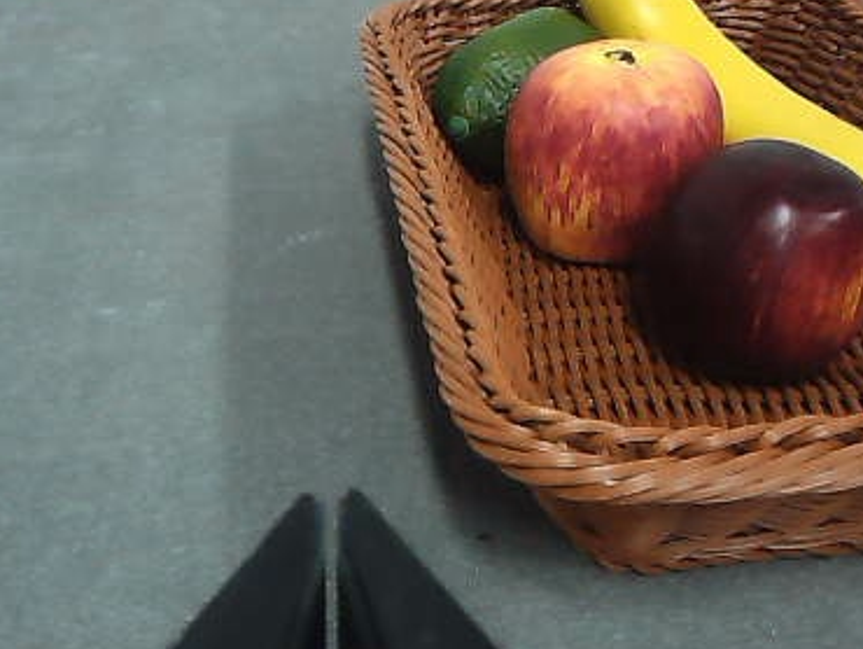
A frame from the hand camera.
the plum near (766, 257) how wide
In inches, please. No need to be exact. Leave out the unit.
2
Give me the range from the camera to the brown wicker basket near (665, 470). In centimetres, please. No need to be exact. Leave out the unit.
21
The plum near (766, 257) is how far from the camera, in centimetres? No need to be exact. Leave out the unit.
27
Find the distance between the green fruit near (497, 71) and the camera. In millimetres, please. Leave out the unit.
387
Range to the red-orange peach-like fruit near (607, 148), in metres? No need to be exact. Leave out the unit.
0.32
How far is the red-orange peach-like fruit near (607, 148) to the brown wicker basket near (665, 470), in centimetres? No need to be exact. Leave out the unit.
14
